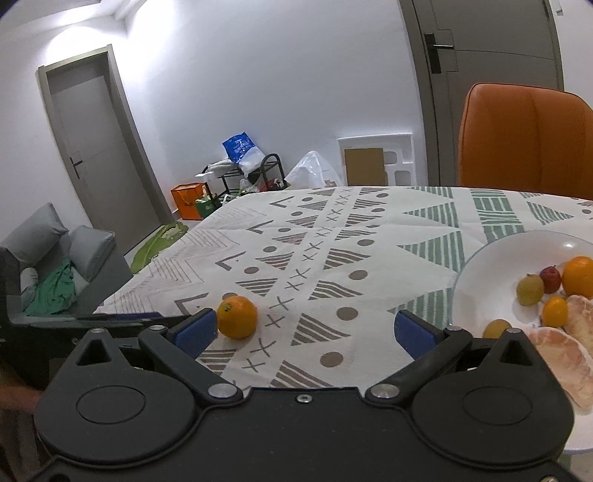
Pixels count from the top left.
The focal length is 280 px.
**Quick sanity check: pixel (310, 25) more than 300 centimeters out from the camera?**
No.

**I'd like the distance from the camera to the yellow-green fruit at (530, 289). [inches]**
6.6 inches.

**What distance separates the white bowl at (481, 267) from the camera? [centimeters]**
19.5 centimeters.

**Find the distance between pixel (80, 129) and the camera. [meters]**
1.700 meters.

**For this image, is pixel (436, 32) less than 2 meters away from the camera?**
Yes.

